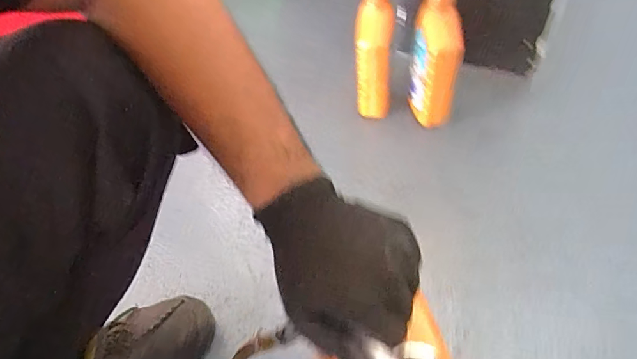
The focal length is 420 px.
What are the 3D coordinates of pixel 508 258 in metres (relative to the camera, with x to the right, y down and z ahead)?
(0.294, 0.122, 0.655)

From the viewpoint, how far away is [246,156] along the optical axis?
11.55 inches

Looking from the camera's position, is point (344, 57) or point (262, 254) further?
point (344, 57)

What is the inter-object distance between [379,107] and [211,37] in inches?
24.86

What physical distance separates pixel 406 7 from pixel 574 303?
0.707 m

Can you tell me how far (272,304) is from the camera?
2.033 feet

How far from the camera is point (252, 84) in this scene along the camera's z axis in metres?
0.288

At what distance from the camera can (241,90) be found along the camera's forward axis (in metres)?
0.282

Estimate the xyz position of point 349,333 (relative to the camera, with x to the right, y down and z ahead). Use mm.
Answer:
(20, 100, 268)

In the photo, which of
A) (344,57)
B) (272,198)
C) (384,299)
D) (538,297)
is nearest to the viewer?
(384,299)

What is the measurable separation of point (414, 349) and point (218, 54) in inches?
9.11

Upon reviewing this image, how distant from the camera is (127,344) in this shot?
49.5 cm

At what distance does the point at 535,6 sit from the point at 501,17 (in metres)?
0.076

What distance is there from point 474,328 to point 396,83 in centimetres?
62.2

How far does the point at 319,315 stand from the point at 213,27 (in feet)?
0.660

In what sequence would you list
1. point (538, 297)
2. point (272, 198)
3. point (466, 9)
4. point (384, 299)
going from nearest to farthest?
point (384, 299), point (272, 198), point (538, 297), point (466, 9)

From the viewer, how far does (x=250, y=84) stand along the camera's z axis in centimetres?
28.7

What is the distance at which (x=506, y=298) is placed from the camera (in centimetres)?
61.6

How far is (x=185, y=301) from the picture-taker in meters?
0.557

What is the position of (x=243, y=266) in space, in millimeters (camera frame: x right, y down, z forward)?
(-120, 139, 660)

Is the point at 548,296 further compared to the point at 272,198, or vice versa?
the point at 548,296

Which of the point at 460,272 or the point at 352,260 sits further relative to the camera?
the point at 460,272

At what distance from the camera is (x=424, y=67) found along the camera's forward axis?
0.818 metres
